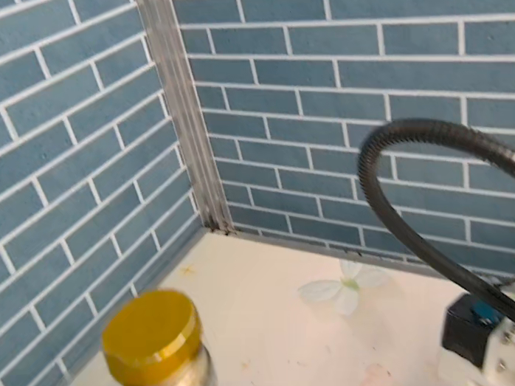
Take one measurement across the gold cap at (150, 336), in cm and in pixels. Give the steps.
True size ≈ 2.7 cm
Edges: (127, 303), (176, 372)
Size in the image = √((176 − 127)² + (372 − 303)²) = 85 px
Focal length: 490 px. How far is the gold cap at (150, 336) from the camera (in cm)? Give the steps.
Depth = focal length × true size / size in the image = 490 × 2.7 / 85 = 15.6 cm
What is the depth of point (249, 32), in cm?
64.6
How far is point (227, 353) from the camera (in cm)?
57.9
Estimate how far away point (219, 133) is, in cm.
75.5
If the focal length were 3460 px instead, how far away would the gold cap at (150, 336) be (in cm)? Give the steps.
Depth = focal length × true size / size in the image = 3460 × 2.7 / 85 = 109.9 cm
